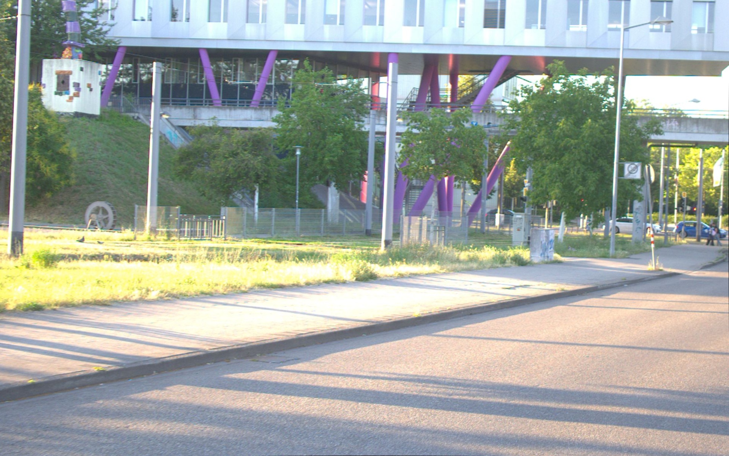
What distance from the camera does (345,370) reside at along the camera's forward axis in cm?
1265

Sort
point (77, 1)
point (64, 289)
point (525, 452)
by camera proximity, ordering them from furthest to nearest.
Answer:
point (77, 1) → point (64, 289) → point (525, 452)

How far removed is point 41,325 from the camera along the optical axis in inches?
557

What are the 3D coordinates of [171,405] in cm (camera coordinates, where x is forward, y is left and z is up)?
(1005, 147, -140)

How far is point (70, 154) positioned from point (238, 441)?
5412 cm

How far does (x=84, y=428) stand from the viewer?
29.3 feet

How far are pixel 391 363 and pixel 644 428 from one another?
4.08 meters

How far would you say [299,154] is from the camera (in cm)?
6703

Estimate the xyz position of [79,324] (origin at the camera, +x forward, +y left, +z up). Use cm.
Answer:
(1442, 314, -111)

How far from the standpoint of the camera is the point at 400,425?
9.31 metres

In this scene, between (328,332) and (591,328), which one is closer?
(328,332)

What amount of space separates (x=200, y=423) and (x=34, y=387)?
1.99m

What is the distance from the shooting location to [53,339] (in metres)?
13.1

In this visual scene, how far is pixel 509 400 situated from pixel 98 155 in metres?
58.2

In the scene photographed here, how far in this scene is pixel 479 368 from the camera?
1307 centimetres

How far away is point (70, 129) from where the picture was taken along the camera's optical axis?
60361 mm

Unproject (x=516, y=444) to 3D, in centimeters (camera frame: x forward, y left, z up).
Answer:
(866, -103, -146)

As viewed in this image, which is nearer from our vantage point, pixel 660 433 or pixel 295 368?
pixel 660 433

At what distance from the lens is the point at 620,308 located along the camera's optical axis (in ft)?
72.2

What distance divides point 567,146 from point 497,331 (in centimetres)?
3676

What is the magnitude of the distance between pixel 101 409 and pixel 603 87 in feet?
151

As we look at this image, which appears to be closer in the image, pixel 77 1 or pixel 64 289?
pixel 64 289

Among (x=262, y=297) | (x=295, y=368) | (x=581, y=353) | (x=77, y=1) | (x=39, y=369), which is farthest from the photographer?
(x=77, y=1)
